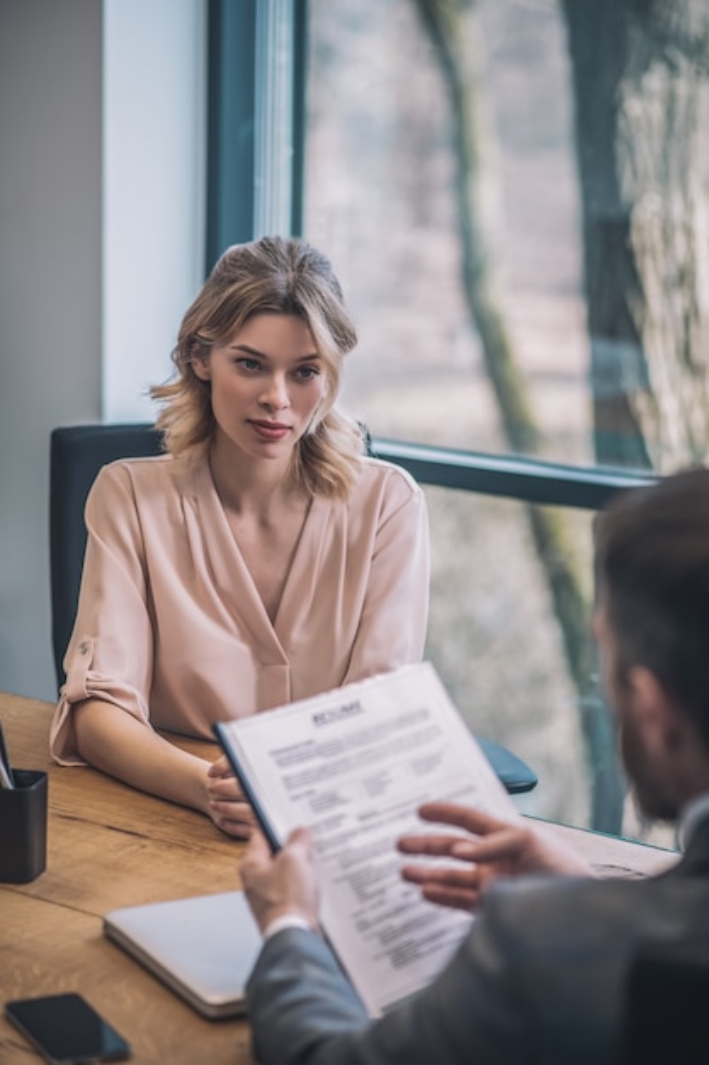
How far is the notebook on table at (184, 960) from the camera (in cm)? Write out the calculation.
Edge pixels: (105, 935), (260, 935)
Actual size ≈ 12.6 cm
Apparent size = 260 - 105 = 155 px
Focal length ≈ 2150 px
Distance from the camera = focal length × actual size / apparent size = 2150 × 12.6 / 155 = 174.8 cm
